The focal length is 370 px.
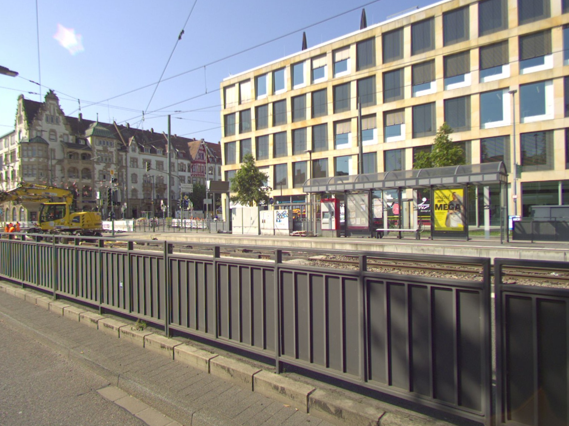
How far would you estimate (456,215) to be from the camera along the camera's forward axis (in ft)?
52.6

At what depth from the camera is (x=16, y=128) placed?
224ft

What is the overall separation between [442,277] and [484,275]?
1.04 m

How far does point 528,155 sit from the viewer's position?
1192 inches

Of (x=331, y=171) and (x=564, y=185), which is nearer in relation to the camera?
(x=564, y=185)

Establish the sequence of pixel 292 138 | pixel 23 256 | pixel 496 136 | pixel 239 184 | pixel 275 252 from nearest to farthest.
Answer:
1. pixel 23 256
2. pixel 275 252
3. pixel 496 136
4. pixel 239 184
5. pixel 292 138

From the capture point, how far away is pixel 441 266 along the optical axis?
11.4 m

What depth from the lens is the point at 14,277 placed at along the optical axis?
642cm

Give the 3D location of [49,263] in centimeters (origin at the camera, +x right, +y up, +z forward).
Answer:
(-362, -77, 548)

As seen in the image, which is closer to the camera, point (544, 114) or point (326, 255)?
point (326, 255)

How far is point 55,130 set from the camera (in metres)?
68.7

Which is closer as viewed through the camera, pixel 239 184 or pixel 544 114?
pixel 544 114

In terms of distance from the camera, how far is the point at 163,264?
8.57 metres

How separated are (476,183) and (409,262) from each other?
5.81 m

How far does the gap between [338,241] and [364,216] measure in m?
3.12

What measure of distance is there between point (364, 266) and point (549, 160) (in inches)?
1011

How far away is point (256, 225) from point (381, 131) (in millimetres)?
19905

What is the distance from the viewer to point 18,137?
223 ft

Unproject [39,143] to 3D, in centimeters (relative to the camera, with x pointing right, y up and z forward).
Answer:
(-4546, 1262, 6562)

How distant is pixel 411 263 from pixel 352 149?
1094 inches

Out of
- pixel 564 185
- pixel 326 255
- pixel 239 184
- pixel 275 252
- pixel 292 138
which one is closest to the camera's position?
pixel 326 255

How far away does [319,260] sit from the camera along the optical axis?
12334mm

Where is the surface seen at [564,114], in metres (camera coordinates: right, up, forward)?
(20.44, 7.04, 28.95)
